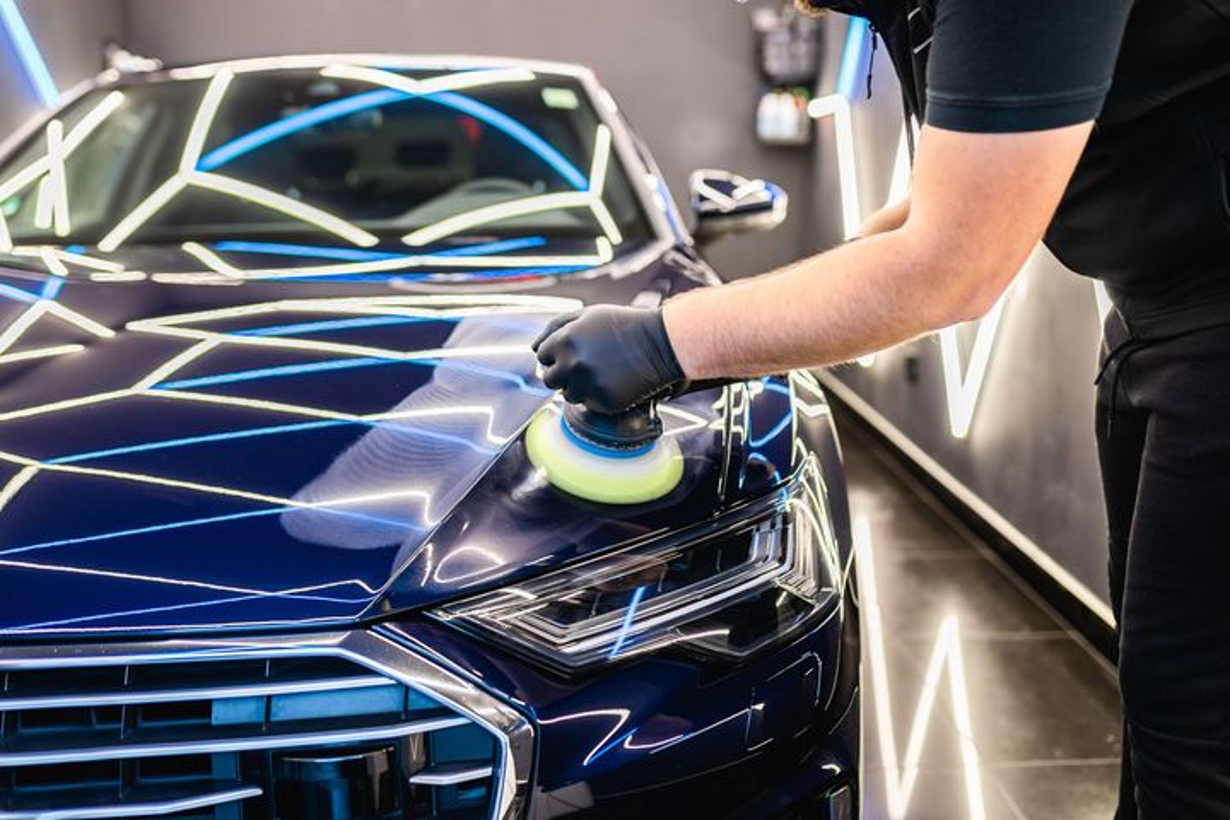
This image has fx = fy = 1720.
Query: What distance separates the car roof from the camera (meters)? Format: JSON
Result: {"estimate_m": 3.33}
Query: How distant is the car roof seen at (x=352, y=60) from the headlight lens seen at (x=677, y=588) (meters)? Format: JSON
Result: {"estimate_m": 1.69}
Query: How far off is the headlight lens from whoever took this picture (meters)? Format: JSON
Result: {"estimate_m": 2.01}
